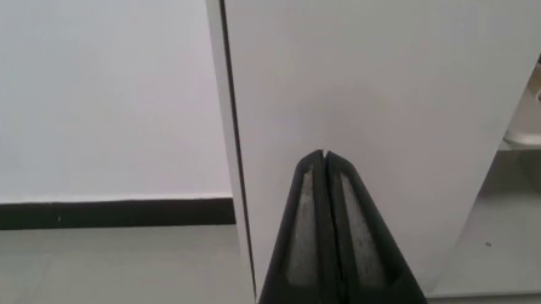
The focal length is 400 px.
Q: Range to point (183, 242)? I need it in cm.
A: 83.7
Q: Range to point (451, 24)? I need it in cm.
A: 29.2
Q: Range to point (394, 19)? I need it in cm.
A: 28.9
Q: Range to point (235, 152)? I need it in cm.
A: 35.2
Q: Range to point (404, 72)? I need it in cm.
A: 31.5
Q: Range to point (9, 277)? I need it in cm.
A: 79.0
